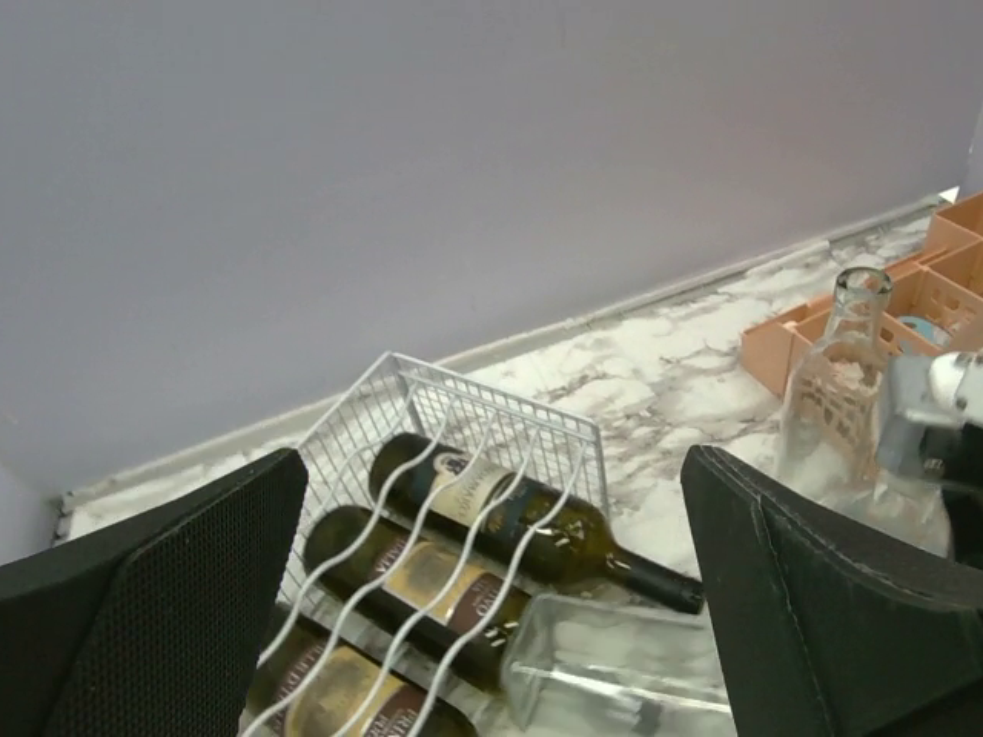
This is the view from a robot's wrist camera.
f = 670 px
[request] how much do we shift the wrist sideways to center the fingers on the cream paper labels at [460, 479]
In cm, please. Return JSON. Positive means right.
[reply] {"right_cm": -4}
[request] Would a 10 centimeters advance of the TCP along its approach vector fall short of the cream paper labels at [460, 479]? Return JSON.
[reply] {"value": true}
